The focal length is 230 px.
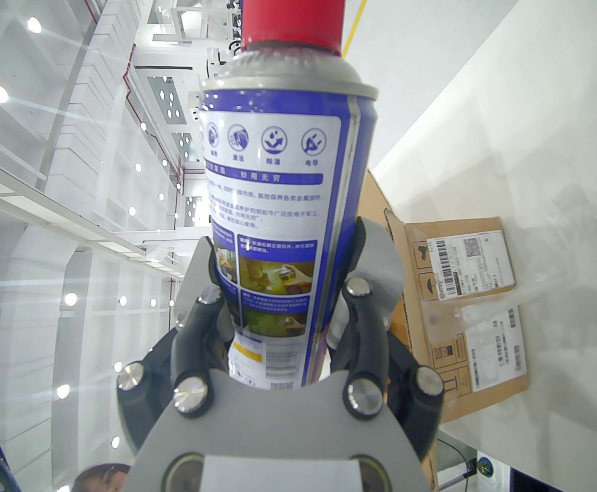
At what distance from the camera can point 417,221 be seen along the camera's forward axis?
0.493 meters

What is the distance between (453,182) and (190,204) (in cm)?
728.1

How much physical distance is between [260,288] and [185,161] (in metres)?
7.751

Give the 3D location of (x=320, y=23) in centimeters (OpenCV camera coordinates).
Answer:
(0.6, -6.5, 6.1)

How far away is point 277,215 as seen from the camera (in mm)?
73

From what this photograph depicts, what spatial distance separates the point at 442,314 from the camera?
283mm

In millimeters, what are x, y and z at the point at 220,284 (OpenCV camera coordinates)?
(-35, 17, 99)

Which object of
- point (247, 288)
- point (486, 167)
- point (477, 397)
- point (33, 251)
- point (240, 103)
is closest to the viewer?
point (240, 103)

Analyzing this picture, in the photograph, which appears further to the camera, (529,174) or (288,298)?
(529,174)

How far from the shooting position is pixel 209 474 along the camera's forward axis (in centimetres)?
4.4

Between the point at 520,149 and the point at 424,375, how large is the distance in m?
0.377

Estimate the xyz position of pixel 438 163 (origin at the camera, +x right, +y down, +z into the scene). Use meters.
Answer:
(0.261, -0.155, 0.426)

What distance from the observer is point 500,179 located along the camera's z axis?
321mm

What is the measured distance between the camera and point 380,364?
0.214 feet

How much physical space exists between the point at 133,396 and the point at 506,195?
0.439 m

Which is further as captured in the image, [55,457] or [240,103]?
[55,457]

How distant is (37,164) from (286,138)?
4.670 metres

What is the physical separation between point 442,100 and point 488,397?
0.469 meters

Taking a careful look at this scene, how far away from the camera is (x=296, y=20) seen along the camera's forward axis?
0.060 metres

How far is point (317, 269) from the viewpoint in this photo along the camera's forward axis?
87 millimetres

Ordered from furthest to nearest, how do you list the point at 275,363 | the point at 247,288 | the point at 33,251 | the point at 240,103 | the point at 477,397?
1. the point at 33,251
2. the point at 477,397
3. the point at 275,363
4. the point at 247,288
5. the point at 240,103

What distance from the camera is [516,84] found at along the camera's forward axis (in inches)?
10.93

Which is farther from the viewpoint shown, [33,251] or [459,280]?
[33,251]
